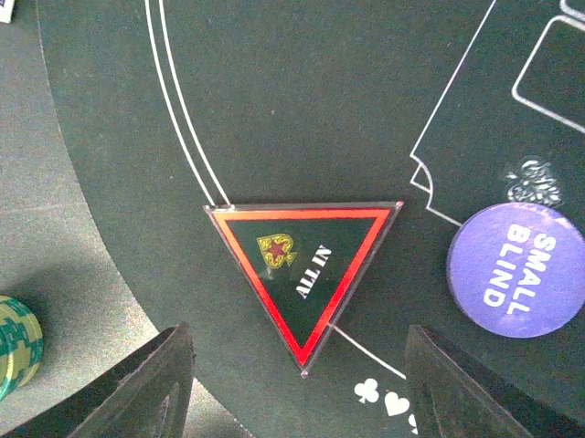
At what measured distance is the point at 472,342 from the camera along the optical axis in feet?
0.41

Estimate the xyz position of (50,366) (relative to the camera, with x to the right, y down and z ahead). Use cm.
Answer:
(-9.6, 5.9, 14.2)

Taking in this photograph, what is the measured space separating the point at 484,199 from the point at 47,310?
0.568ft

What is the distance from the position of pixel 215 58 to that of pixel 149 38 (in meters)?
0.03

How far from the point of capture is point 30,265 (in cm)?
14.3

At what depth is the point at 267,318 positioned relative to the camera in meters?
0.13

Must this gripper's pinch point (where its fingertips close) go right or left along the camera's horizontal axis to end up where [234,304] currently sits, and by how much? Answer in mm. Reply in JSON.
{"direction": "left", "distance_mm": 23}

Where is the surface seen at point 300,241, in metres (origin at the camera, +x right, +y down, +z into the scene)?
(0.004, 0.008, 0.132)

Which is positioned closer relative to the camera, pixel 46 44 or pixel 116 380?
pixel 116 380

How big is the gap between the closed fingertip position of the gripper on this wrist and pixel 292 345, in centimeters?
3.8

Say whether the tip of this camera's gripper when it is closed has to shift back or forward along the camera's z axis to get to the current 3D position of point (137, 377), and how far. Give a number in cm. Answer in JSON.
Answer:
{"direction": "back", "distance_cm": 3.1}

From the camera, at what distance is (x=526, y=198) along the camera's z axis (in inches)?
4.95

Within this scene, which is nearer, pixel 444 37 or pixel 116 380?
pixel 116 380

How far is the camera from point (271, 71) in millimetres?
134

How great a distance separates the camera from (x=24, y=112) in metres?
0.14

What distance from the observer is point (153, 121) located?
138mm

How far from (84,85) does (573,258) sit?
191mm

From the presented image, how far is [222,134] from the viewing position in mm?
135

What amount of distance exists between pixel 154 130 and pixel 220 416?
0.372 feet

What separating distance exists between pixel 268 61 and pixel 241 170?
0.04m

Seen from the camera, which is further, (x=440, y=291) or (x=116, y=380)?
(x=440, y=291)

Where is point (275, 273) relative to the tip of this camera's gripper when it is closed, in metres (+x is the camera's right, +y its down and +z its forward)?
(-0.008, -0.014, 0.037)

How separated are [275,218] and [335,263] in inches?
1.07

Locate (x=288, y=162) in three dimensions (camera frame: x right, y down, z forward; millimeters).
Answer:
(0, -21, 133)

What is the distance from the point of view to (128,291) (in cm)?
14.0
